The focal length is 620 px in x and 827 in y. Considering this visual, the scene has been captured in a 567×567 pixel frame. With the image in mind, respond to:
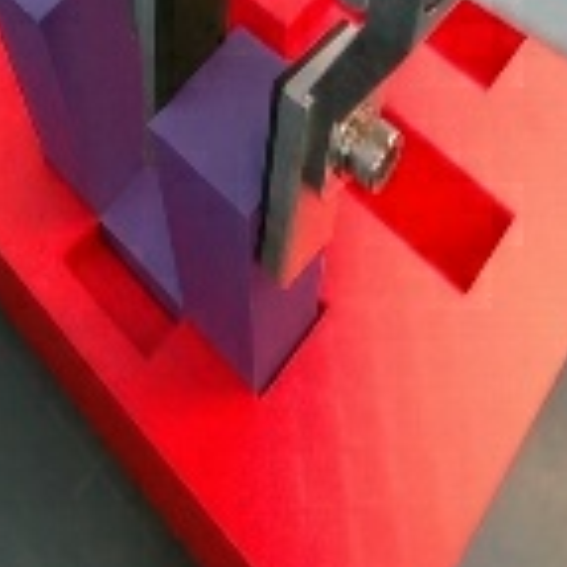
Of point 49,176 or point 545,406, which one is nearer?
point 49,176

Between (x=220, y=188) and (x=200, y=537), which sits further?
(x=200, y=537)

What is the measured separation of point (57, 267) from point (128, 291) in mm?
31

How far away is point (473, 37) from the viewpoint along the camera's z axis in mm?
287

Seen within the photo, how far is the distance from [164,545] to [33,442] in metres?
0.058

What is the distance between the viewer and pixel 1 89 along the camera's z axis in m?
0.223

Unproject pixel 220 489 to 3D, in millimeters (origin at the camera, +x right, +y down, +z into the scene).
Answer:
(-18, 44, 174)

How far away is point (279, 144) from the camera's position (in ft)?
0.391

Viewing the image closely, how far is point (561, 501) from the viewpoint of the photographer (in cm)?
24.5

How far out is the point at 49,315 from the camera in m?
0.189

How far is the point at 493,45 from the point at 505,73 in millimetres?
29

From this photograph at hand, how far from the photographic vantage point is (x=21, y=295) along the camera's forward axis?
203 millimetres

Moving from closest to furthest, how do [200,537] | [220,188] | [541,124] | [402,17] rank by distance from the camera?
[402,17] → [220,188] → [200,537] → [541,124]

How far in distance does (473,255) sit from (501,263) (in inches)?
1.21

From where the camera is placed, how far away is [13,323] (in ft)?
0.780

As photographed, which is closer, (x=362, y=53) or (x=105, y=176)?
(x=362, y=53)

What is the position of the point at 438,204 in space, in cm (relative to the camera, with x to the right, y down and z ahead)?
(5.8, -2.3, 24.9)

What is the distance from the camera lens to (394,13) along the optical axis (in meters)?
0.106

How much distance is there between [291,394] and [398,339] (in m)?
0.038

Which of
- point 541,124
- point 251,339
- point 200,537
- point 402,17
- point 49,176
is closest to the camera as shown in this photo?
point 402,17

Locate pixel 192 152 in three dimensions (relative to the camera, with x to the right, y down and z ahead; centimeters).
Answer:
(-2.0, -2.1, 13.6)

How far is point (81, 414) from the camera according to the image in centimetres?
23.0

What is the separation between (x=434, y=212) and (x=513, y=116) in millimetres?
38
